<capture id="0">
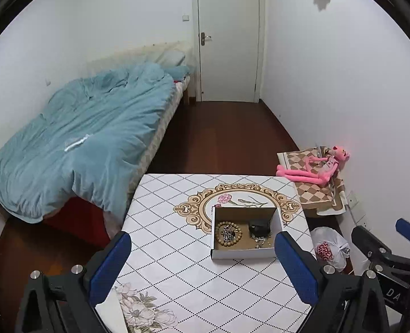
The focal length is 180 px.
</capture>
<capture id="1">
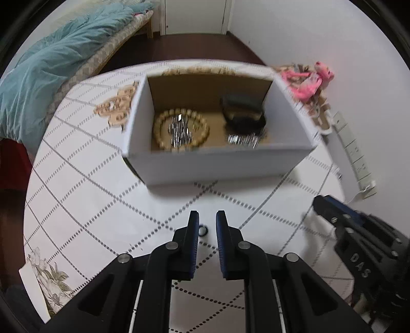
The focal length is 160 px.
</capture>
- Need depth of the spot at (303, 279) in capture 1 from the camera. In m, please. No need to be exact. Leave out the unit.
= 0.05
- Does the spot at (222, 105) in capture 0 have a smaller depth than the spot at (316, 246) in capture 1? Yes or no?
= no
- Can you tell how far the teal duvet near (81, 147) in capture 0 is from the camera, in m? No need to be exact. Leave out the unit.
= 0.48
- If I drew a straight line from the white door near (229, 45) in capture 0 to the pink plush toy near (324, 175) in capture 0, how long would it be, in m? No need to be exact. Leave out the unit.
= 2.02
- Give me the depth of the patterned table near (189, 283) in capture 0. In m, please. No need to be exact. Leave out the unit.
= 0.35
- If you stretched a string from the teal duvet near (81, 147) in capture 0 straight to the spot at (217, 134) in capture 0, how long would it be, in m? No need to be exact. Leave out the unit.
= 1.38
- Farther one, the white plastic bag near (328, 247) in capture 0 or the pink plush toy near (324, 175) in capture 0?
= pink plush toy
